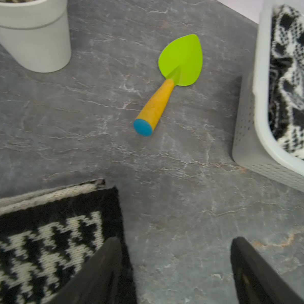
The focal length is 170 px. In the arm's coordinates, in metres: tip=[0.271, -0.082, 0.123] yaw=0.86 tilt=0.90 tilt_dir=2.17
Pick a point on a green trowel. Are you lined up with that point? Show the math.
Green trowel: pixel (178, 66)
Where the gripper would land if it went straight down: (141, 235)
Gap right in the picture ≈ 0.043 m
Gap up in the picture ≈ 0.241 m
Picture right, in the arm's axes = (cos(yaw), sin(yaw)) = (cos(0.86), sin(0.86)) = (0.652, 0.758)
Picture up, in the arm's axes = (-sin(yaw), cos(yaw)) = (-0.758, 0.652)
Move = gap right × picture right + gap up × picture up = 0.043 × (0.652, 0.758) + 0.241 × (-0.758, 0.652) = (-0.155, 0.190) m
New position = tip + move = (0.271, -0.082) + (-0.155, 0.190) = (0.116, 0.108) m
Length of the move = √((-0.155)² + 0.190²) = 0.245 m
Lined up (within 0.02 m)? 0.245 ≥ 0.02, so no
